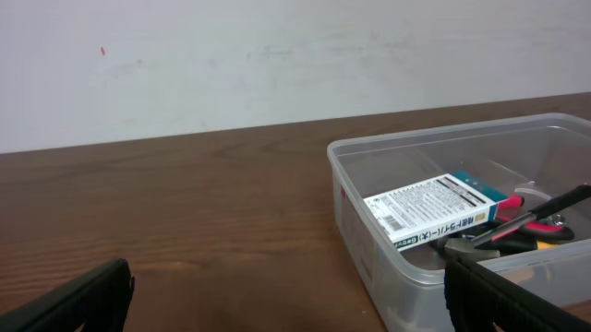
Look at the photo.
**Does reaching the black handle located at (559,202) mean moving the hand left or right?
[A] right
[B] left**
[A] right

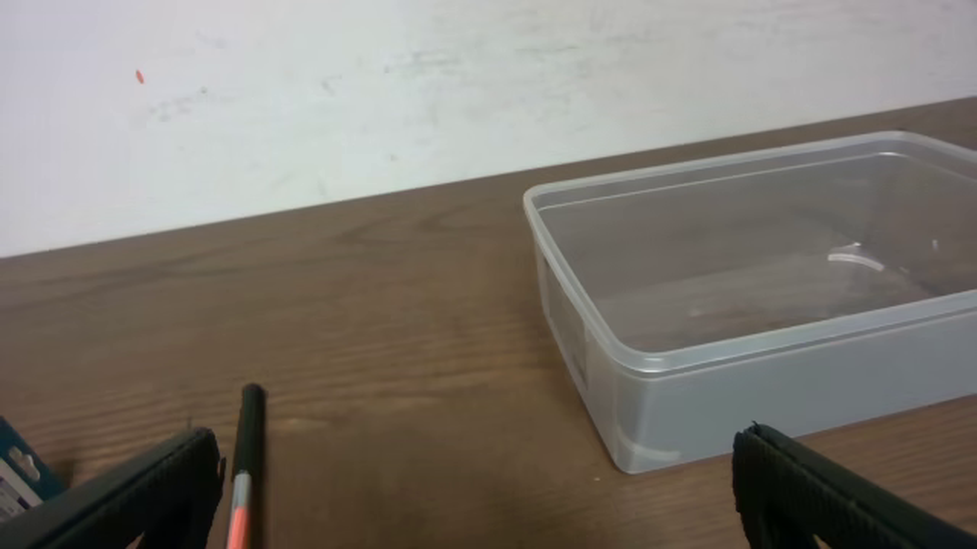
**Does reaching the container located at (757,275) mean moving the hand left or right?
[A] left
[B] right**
[B] right

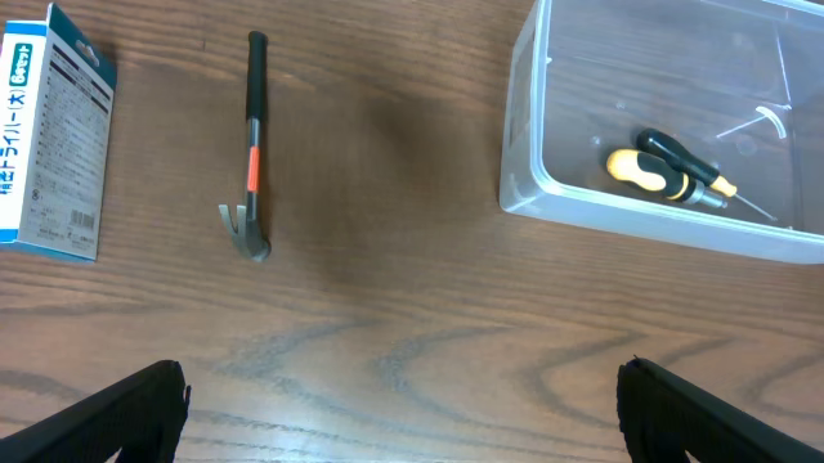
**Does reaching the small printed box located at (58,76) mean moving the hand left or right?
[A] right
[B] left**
[B] left

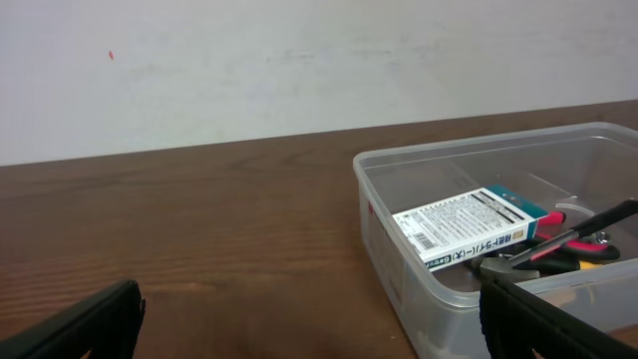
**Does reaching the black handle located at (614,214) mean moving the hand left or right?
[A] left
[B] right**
[B] right

